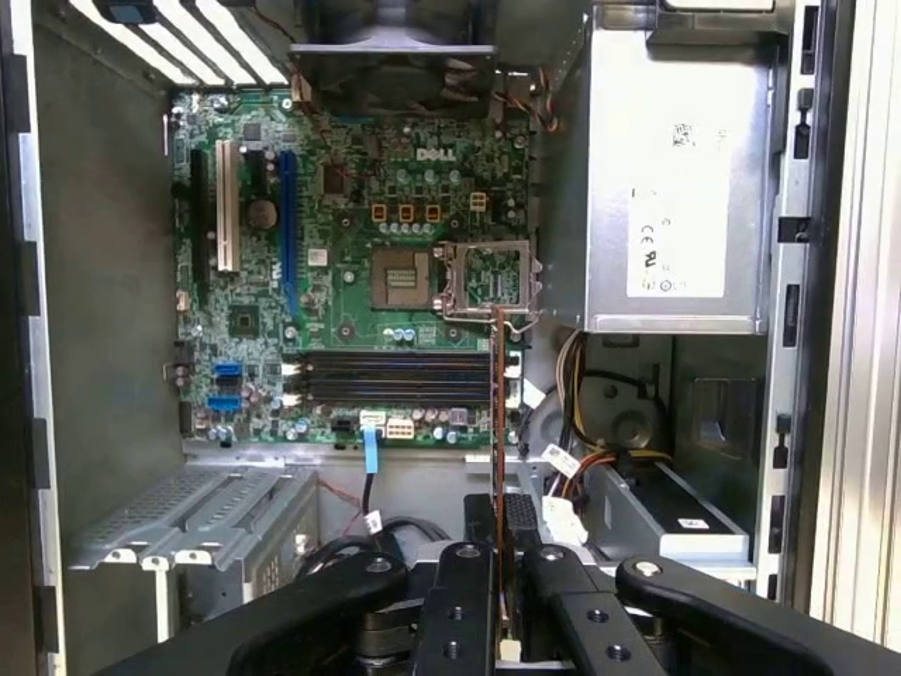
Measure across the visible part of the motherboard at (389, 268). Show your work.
Actual span ≈ 24.7 cm
Edges: (176, 265), (535, 271)
Apparent span = √((535 - 176)² + (271 - 265)²) = 359 px
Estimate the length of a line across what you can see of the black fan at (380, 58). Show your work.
Actual span ≈ 8.7 cm
Edges: (293, 58), (493, 58)
Apparent span = 493 - 293 = 200 px
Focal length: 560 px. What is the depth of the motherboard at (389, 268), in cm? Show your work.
Depth = focal length · actual span / apparent span = 560 · 24.7 / 359 = 38.5 cm
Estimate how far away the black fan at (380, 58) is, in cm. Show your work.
Depth = focal length · actual span / apparent span = 560 · 8.7 / 200 = 24.4 cm
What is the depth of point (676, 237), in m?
0.241
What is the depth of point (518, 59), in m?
0.302
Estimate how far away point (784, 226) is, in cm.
23.1
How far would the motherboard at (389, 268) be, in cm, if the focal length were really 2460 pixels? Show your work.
Depth = focal length · actual span / apparent span = 2460 · 24.7 / 359 = 169.3 cm
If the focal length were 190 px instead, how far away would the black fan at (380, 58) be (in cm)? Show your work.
Depth = focal length · actual span / apparent span = 190 · 8.7 / 200 = 8.3 cm
